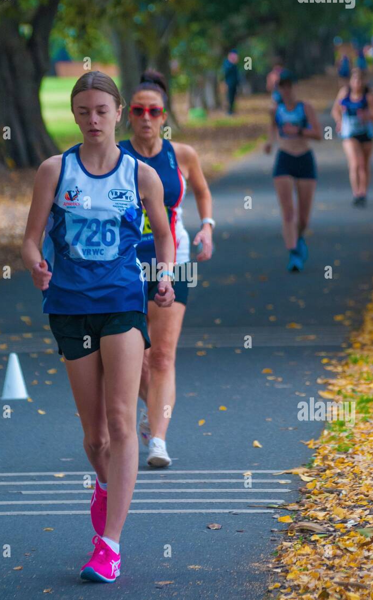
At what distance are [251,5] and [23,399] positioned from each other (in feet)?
133

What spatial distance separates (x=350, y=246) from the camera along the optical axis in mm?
15943

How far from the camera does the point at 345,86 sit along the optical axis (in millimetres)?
18090

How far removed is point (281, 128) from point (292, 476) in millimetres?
7462

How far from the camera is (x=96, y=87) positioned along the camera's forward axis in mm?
5072

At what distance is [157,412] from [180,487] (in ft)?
1.69

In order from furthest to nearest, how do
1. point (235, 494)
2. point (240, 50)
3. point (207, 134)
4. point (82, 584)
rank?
point (240, 50) > point (207, 134) > point (235, 494) > point (82, 584)

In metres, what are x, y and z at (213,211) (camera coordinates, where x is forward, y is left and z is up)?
(20.19, -0.42, 1.38)

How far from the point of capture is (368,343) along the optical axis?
10.1 meters

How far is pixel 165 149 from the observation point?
6853 millimetres

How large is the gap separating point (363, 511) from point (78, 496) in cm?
142

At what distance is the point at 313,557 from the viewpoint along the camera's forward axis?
5205 millimetres

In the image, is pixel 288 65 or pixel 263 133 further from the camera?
pixel 288 65

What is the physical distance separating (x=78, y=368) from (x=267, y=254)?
10.6 meters

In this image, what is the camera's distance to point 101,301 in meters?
5.05

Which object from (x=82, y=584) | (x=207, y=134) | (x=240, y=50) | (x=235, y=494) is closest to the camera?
(x=82, y=584)

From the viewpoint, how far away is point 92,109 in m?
5.07

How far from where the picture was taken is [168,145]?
6.88 meters

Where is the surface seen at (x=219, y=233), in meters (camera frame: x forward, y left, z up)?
(17.99, -0.46, 0.93)

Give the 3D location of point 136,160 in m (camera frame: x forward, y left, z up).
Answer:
(5.22, 0.20, 0.57)

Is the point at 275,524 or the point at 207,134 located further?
the point at 207,134

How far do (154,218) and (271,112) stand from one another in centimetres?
912

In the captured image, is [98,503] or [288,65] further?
[288,65]
